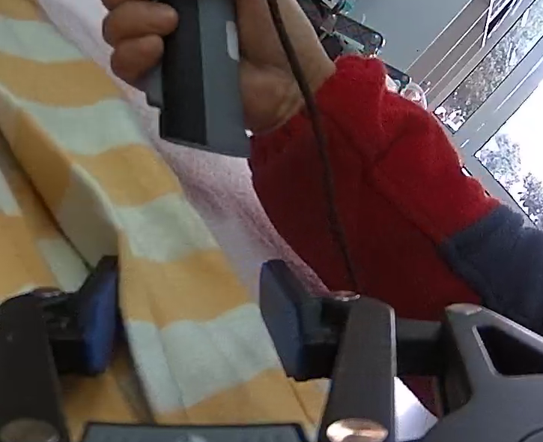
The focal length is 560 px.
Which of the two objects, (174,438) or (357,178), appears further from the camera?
(357,178)

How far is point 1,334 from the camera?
0.08m

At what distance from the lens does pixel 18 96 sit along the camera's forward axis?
186 millimetres

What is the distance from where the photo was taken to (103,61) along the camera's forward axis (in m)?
0.30

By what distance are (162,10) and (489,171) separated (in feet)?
7.41

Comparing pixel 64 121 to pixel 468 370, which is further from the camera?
pixel 64 121

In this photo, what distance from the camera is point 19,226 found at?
0.15 metres

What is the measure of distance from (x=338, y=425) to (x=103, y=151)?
16.8 centimetres

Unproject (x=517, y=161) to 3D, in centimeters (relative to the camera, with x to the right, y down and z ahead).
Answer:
(106.1, -21.8, 222.5)

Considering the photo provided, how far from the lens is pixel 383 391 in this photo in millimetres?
75

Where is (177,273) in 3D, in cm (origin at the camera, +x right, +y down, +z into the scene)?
(-3.2, 1.8, 19.0)

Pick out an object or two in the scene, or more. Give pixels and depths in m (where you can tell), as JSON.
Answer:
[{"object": "black cable", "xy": [310, 102]}, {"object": "red sleeve", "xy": [374, 154], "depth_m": 0.288}]

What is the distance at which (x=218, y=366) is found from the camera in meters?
0.17

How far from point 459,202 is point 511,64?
2.18m

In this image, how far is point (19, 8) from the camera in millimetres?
231

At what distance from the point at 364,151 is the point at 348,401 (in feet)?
0.74

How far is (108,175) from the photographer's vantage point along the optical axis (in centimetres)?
20.0

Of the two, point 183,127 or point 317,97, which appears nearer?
point 183,127
